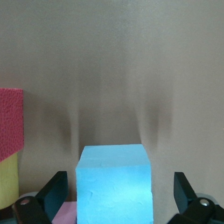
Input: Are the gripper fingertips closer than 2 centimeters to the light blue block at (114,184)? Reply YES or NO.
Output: NO.
